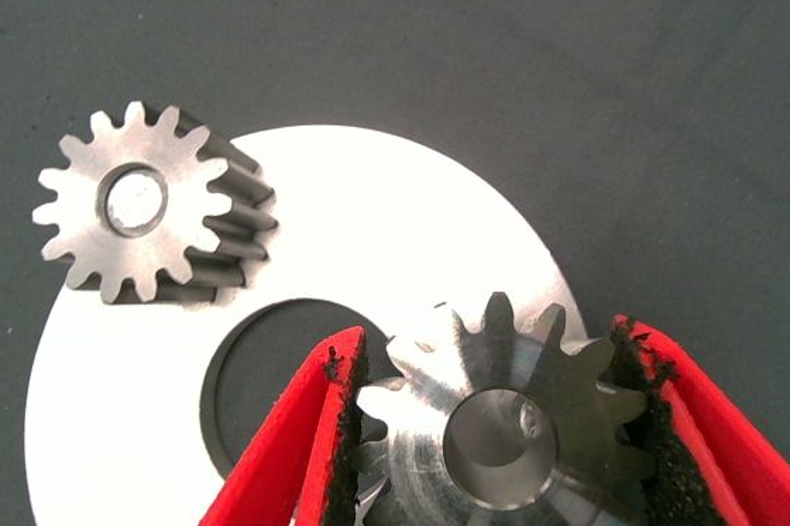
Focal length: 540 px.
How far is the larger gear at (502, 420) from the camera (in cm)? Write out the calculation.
True size ≈ 3.6 cm
Edges: (385, 421), (630, 419)
Size in the image = √((630 - 385)² + (421 - 419)²) = 245 px
Distance = focal length × true size / size in the image = 540 × 3.6 / 245 = 7.9 cm
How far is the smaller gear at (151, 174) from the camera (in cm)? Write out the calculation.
True size ≈ 4.2 cm
Edges: (148, 107), (158, 298)
Size in the image = √((158 - 148)² + (298 - 107)²) = 191 px
Distance = focal length × true size / size in the image = 540 × 4.2 / 191 = 11.9 cm
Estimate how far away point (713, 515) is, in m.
0.063
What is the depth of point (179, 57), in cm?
15.4
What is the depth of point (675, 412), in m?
0.074
